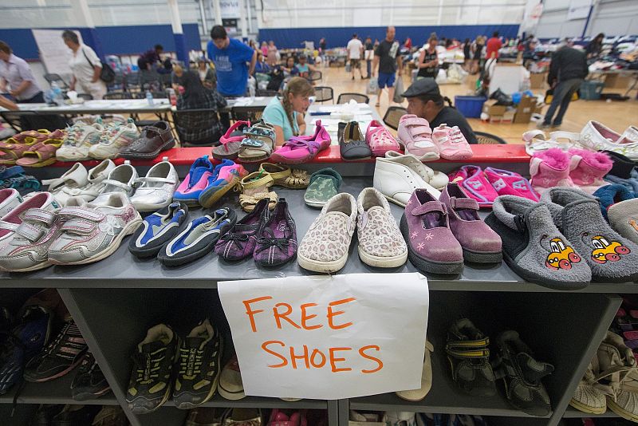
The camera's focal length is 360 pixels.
Operator: For my lab report, what is the width of the purple suede shoe located at (430, 235)? Answer in a sentence.
Robot: Side to side, the width of the purple suede shoe located at (430, 235) is about 6.4 cm.
Operator: What's the depth of the purple suede shoe located at (430, 235) in this frame? Answer in a sentence.
Robot: The image puts the purple suede shoe located at (430, 235) at a depth of 50.8 cm.
Operator: Give me the width of the sandal with strap located at (470, 359), please. Answer in a sentence.
Robot: Side to side, the width of the sandal with strap located at (470, 359) is about 7.1 cm.
Operator: Ignore everything else; how wide is the athletic shoe with laces located at (198, 366)? Answer in a sentence.
Robot: A grasp on the athletic shoe with laces located at (198, 366) requires a jaw opening of about 7.6 cm.
